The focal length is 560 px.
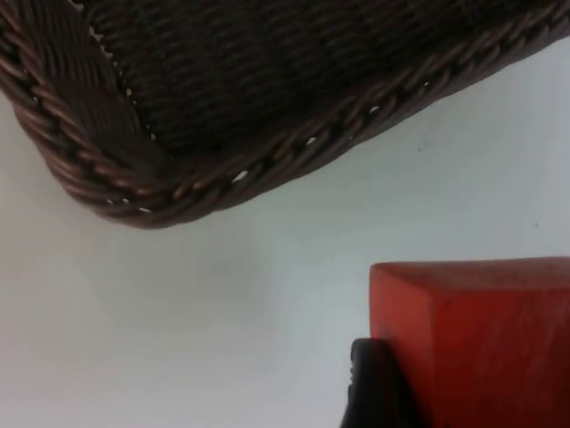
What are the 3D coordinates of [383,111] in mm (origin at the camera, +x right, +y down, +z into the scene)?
(34, -36, 197)

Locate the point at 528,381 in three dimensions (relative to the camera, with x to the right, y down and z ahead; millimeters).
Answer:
(38, 26, 88)

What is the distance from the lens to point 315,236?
257 mm

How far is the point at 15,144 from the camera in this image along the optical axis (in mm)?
241

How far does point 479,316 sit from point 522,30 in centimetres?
16.3

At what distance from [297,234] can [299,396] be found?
0.071 meters

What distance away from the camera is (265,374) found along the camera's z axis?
0.242 metres

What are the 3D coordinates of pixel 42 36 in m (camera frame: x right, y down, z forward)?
(-0.078, -0.057, 0.184)

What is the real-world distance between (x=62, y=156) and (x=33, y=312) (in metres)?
0.089

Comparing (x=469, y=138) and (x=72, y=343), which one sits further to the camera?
(x=469, y=138)

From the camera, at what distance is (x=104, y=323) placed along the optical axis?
0.767 feet

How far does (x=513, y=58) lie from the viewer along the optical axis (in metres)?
0.214

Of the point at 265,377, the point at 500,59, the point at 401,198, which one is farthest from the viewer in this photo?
the point at 401,198

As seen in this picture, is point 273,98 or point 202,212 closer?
point 202,212

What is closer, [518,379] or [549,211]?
[518,379]

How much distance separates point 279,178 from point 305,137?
0.016m

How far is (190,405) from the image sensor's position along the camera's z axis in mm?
234

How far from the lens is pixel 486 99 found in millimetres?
287

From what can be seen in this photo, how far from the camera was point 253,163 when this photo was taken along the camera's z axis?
0.182 m

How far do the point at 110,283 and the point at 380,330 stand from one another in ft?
0.488

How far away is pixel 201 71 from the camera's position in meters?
0.246

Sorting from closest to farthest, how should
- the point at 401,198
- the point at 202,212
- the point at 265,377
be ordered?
the point at 202,212, the point at 265,377, the point at 401,198

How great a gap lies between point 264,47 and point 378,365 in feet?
0.608
